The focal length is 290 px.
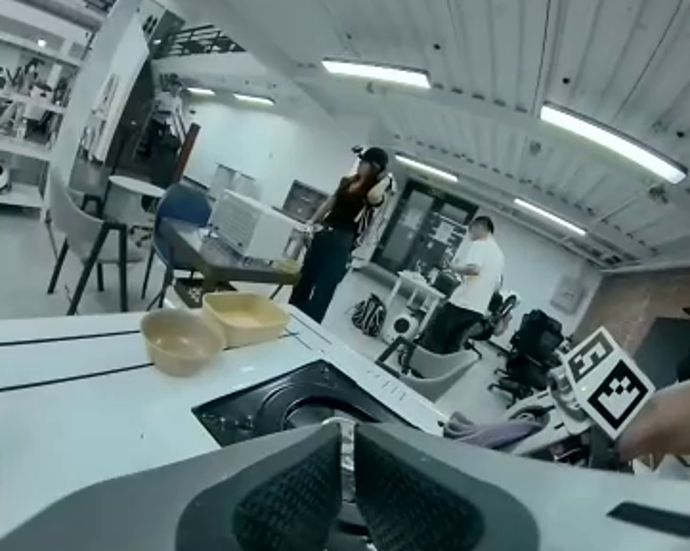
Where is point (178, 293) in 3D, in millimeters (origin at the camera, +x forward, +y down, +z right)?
(1548, 101, -971)

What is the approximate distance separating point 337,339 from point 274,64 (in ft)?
15.355

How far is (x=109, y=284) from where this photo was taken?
1771 mm

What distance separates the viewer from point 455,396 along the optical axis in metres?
2.872

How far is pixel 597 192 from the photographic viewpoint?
3.330 meters

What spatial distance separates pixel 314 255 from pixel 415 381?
1437mm

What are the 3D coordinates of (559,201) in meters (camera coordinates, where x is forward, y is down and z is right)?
(4.306, -1.314, 3.724)

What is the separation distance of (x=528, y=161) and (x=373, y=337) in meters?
3.451

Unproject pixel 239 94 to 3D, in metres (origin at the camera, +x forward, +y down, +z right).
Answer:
(5.268, -3.759, -2.163)

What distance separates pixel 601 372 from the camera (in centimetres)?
21.2

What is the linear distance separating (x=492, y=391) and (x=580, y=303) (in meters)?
3.003

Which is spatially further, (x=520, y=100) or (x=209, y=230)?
(x=520, y=100)

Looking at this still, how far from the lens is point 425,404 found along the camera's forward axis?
1.337 feet

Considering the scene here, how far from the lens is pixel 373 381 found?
1.333 ft

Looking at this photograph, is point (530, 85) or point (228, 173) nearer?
point (530, 85)

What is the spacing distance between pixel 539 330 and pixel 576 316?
73.35 inches

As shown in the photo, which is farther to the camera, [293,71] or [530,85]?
[293,71]

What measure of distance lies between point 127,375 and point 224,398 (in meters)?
0.167

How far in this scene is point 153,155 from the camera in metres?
2.690

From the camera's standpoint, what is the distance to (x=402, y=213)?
533.0cm

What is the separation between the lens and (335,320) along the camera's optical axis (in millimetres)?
3259

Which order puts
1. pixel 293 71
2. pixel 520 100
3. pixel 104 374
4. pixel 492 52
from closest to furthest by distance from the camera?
pixel 104 374, pixel 492 52, pixel 520 100, pixel 293 71

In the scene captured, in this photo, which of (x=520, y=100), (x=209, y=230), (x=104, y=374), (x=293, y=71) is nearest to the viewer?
(x=104, y=374)
